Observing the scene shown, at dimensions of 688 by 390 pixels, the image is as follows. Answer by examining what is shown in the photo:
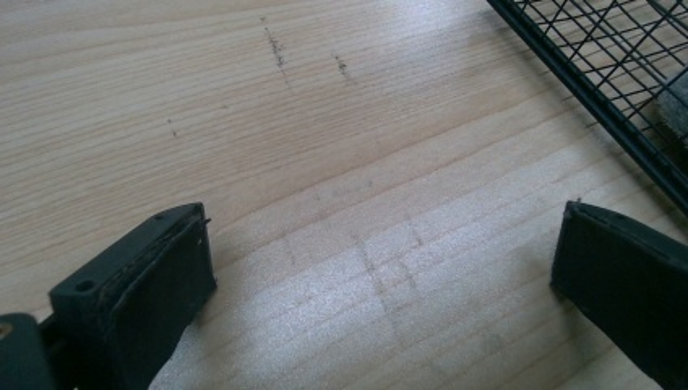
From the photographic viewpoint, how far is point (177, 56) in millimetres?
133

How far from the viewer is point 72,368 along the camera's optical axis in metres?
0.05

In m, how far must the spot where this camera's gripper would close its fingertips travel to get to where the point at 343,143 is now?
0.03

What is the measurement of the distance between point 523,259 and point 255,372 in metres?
0.08

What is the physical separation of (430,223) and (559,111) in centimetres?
6.4

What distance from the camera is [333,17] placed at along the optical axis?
0.14 m

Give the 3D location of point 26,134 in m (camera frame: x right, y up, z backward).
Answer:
(-0.106, 0.020, -0.117)

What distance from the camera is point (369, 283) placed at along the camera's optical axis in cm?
9.4

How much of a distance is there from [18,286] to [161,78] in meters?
0.08

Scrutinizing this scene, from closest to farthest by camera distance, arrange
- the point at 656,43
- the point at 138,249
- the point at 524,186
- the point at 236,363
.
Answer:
the point at 138,249
the point at 236,363
the point at 524,186
the point at 656,43

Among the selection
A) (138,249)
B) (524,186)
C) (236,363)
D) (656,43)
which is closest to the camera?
(138,249)

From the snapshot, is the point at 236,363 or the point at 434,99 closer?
the point at 236,363

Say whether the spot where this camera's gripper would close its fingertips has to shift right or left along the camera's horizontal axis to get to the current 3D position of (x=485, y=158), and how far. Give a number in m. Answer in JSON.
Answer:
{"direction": "right", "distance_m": 0.035}

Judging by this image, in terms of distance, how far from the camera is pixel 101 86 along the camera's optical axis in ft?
0.41

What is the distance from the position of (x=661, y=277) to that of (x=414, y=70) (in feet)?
0.31

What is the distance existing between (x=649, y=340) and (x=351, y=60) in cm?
11.4

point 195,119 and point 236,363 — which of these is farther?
point 195,119

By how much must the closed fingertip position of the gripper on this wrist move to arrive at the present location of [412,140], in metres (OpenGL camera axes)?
(0.012, 0.024, -0.002)

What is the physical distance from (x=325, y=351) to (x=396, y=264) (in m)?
0.03

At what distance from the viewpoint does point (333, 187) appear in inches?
4.22

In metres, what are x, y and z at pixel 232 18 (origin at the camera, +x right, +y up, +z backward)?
(-0.044, 0.071, -0.142)

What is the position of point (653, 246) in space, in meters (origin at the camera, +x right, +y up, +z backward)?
(0.055, -0.009, -0.062)

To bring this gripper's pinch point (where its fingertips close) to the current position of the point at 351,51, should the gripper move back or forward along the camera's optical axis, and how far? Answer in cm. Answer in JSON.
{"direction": "forward", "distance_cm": 2.1}

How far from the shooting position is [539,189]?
0.11 m

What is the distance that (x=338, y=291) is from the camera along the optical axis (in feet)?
0.31

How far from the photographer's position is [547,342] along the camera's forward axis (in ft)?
0.29

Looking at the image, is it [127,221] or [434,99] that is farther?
[434,99]
